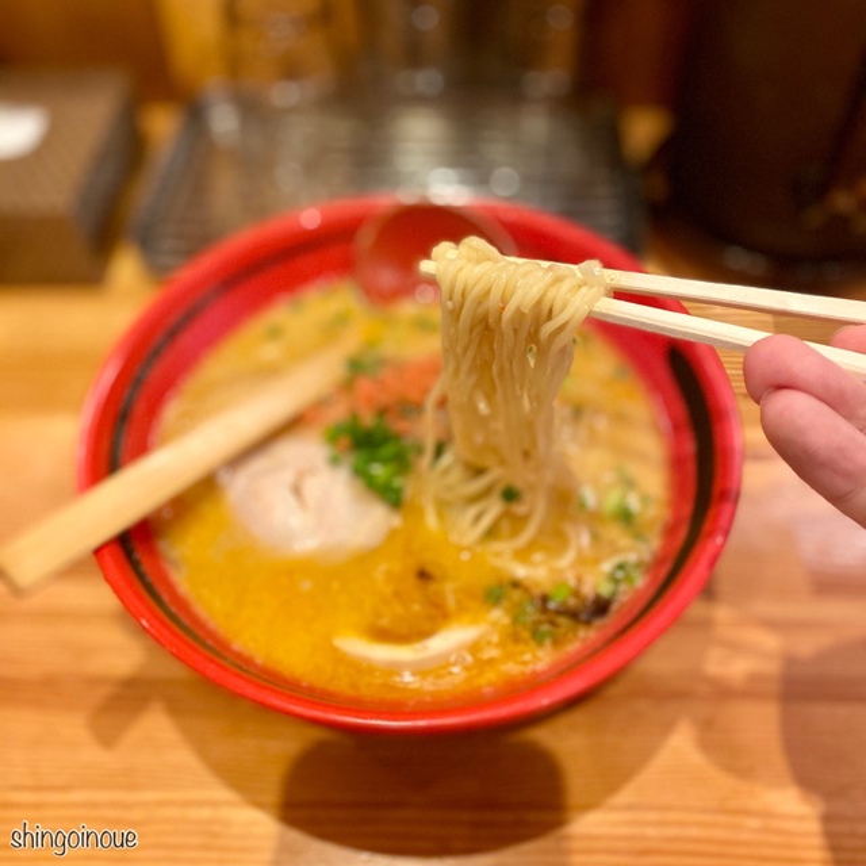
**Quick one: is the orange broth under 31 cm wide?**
Yes.

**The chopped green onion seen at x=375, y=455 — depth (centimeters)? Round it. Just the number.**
36

